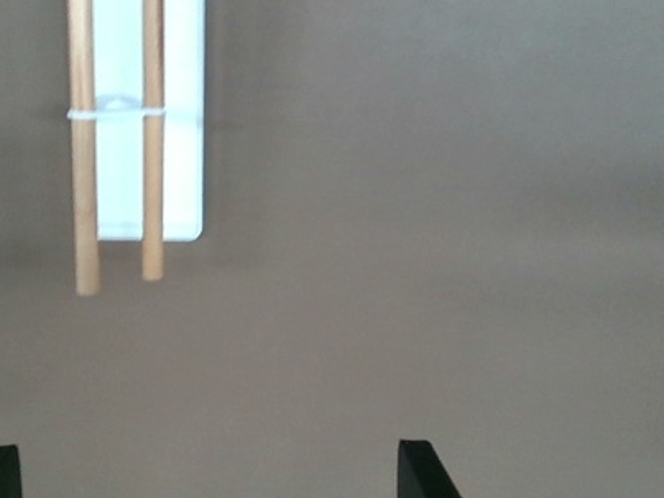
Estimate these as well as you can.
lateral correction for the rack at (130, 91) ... Left: 3 inches
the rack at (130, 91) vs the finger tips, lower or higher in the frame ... Higher
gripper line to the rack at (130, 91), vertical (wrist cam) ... Up: 5 inches
